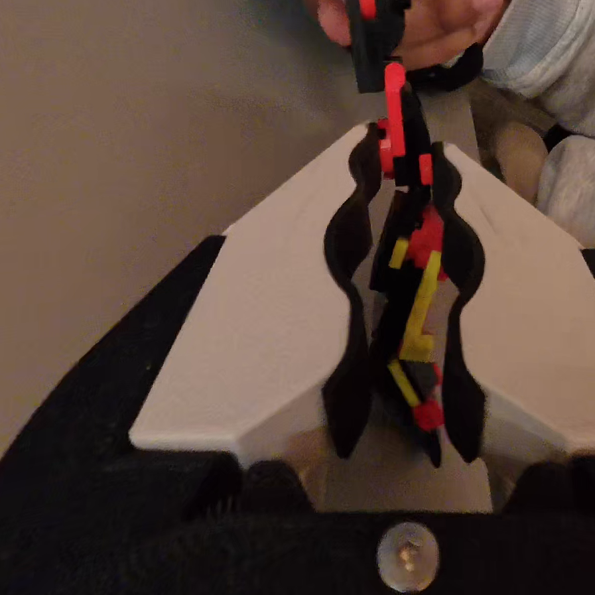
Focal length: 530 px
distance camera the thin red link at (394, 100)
122 mm
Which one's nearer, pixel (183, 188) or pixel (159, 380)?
pixel (159, 380)
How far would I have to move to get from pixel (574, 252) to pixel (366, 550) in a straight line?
59 mm
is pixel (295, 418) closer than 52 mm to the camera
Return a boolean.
false
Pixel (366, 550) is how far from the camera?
56 mm
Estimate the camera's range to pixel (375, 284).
148 mm
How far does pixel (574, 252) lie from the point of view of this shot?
85 mm
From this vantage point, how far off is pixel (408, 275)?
140 mm
